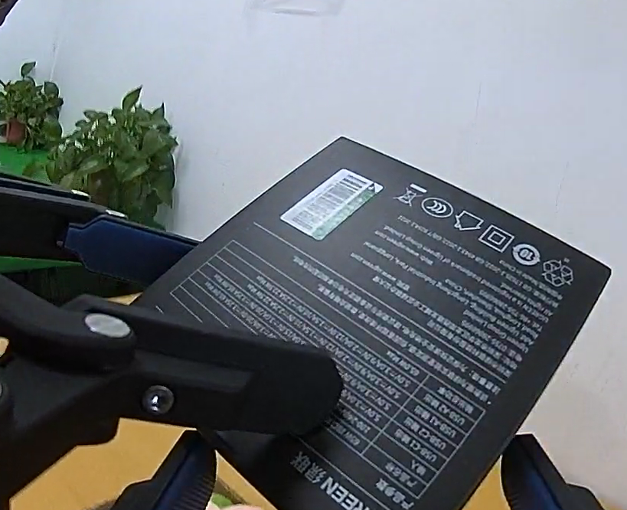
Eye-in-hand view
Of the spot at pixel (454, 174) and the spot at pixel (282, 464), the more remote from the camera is the spot at pixel (454, 174).
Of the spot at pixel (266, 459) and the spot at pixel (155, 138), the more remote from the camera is the spot at pixel (155, 138).
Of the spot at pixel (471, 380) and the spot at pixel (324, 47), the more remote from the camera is the spot at pixel (324, 47).
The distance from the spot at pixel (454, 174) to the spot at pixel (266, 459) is 30in.
